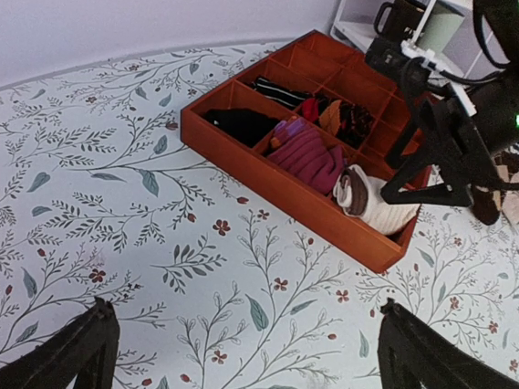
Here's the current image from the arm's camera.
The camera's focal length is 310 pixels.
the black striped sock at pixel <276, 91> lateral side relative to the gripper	Right
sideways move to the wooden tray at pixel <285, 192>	3.8 centimetres right
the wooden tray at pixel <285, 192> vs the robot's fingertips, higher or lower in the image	Higher
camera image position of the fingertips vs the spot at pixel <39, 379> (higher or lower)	Higher
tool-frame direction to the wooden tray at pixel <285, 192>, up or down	Down
